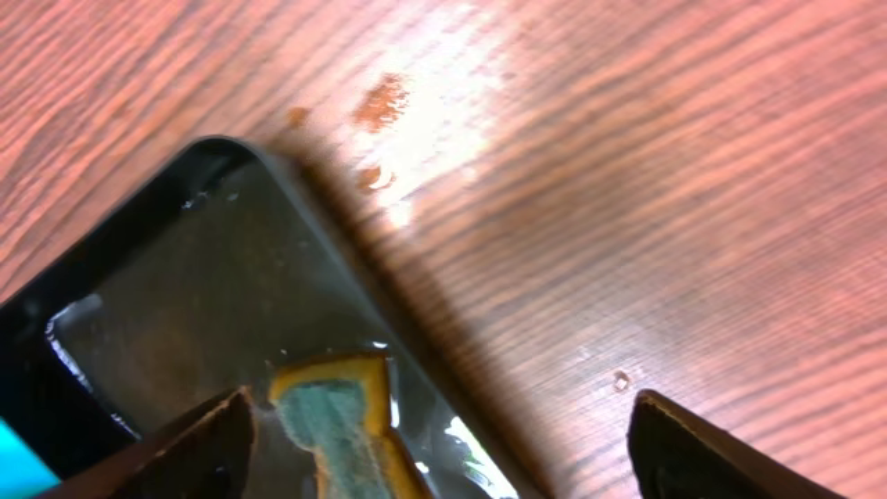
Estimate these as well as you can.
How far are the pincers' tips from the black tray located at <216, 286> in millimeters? 169 millimeters
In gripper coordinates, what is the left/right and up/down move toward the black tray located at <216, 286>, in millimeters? 111 millimeters left, then 38 millimeters down
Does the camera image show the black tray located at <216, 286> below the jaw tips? no
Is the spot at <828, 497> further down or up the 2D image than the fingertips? down
